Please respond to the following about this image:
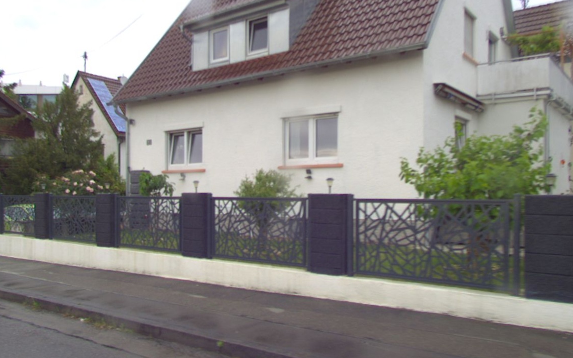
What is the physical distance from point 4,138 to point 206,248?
24720mm

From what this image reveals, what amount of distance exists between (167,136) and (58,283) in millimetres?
5671

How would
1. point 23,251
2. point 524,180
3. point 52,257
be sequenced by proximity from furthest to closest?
1. point 23,251
2. point 52,257
3. point 524,180

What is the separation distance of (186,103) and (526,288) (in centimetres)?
1102

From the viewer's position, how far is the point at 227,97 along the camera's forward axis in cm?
1377

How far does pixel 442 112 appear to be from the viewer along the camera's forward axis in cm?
1150

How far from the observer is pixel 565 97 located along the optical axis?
1402 cm

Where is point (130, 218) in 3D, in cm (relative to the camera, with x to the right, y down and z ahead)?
(-314, 77, 990)

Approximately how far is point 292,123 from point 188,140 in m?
6.63

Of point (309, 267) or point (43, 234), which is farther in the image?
point (43, 234)

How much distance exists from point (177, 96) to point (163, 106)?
672mm

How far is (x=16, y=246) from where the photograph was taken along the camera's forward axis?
12562mm

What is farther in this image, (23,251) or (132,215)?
(23,251)

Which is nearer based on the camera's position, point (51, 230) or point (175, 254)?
point (175, 254)

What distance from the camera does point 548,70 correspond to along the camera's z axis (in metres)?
12.8

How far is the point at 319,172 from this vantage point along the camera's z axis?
12.0 metres

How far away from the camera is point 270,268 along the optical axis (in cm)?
769

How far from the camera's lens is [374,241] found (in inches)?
266

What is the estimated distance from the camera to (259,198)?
31.3 feet

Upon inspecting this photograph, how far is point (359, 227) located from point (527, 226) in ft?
6.65

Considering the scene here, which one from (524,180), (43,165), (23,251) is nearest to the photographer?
(524,180)

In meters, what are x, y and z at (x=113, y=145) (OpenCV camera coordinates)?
(-12.61, -2.37, 36.04)

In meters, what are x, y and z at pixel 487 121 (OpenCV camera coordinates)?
(5.23, -1.46, 13.66)
